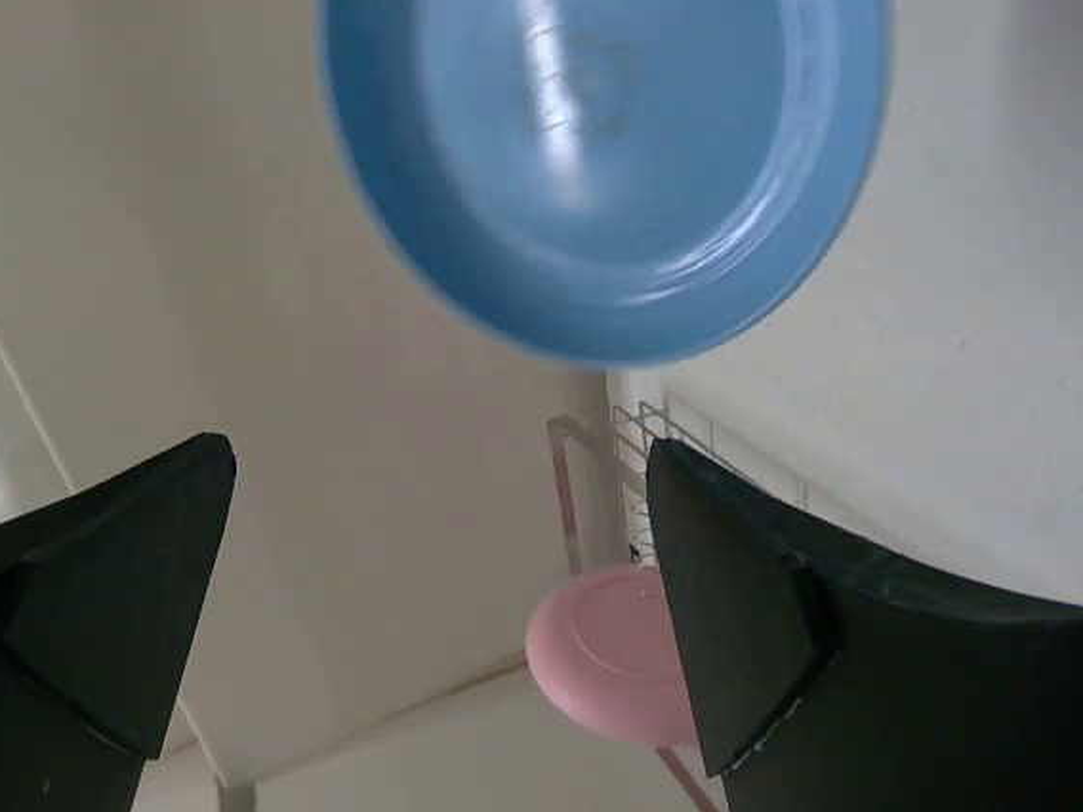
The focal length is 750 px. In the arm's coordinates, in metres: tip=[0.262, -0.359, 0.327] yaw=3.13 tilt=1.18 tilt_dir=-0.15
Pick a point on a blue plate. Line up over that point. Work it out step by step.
Blue plate: pixel (611, 115)
Spot straight below the gripper: right of the picture
Error right in the picture ~ -0.115 m
Error up in the picture ~ 0.003 m
Picture right, in the arm's axes = (cos(yaw), sin(yaw)) = (cos(3.13), sin(3.13)) = (-1.000, 0.012)
Picture up, in the arm's axes = (-sin(yaw), cos(yaw)) = (-0.012, -1.000)
Move = error right * picture right + error up * picture up = -0.115 * (-1.000, 0.012) + 0.003 * (-0.012, -1.000) = (0.115, -0.004) m
Target = tip + move = (0.262, -0.359) + (0.115, -0.004) = (0.377, -0.363) m
Length of the move = sqrt(0.115**2 + (-0.004)**2) = 0.115 m
Lined up already (within 0.02 m)? 0.115 >= 0.02, so no
